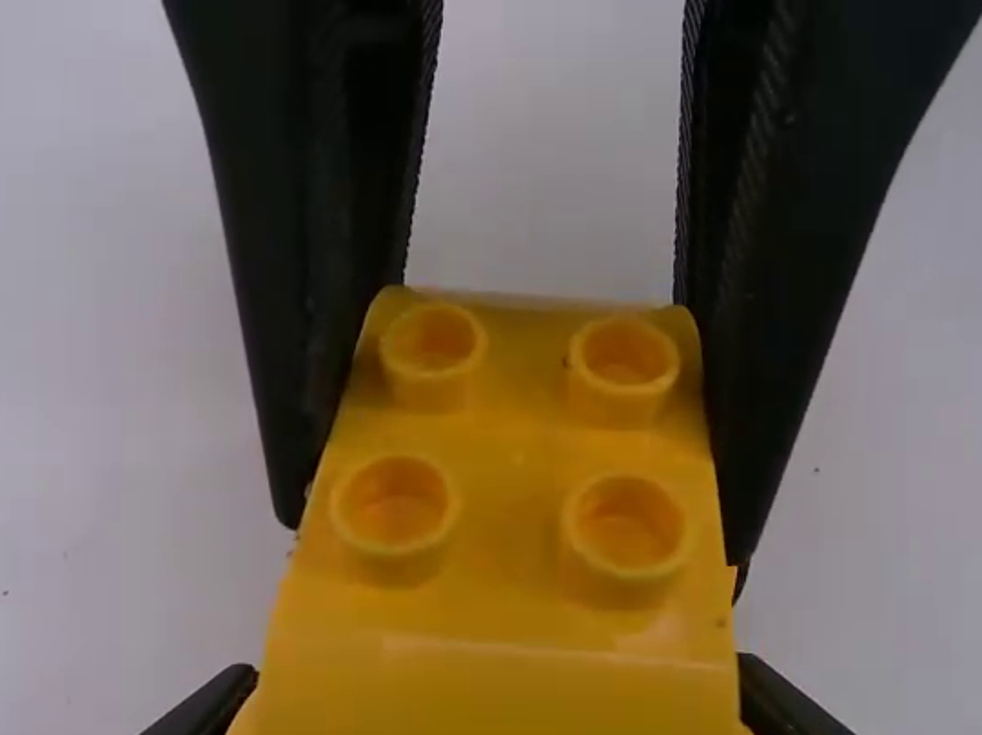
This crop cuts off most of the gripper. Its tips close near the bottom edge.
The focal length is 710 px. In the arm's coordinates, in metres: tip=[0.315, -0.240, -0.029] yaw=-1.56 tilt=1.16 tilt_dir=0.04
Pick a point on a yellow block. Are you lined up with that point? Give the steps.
Yellow block: pixel (496, 690)
Going straight down, the gripper lands at: (489, 699)
Error right in the image ≈ 0.003 m
Error up in the image ≈ -0.014 m
Image right, in the arm's axes = (cos(yaw), sin(yaw)) = (cos(-1.56), sin(-1.56)) = (0.011, -1.000)
Image up, in the arm's axes = (-sin(yaw), cos(yaw)) = (1.000, 0.011)
Move = error right × image right + error up × image up = 0.003 × (0.011, -1.000) + (-0.014) × (1.000, 0.011) = (-0.014, -0.003) m
New position = tip + move = (0.315, -0.240) + (-0.014, -0.003) = (0.301, -0.243) m
Length of the move = √((-0.014)² + (-0.003)²) = 0.014 m
Lined up (within 0.02 m)? 0.014 < 0.02, so yes
